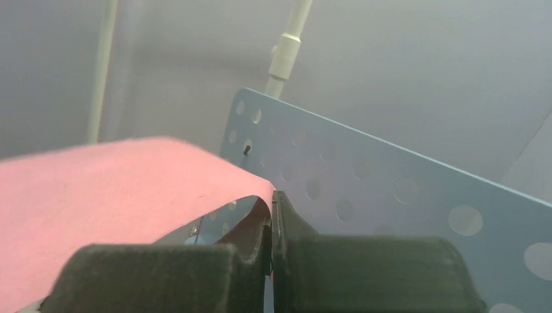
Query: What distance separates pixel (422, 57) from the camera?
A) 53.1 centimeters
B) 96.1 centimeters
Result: A
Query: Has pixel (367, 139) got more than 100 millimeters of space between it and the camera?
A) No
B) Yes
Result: B
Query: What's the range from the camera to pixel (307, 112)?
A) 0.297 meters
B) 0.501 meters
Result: A
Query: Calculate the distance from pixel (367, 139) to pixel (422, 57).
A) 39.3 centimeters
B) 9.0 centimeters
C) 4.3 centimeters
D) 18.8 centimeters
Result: A
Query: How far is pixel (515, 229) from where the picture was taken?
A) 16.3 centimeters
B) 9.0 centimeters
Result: A
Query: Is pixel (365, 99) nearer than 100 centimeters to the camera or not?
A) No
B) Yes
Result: B
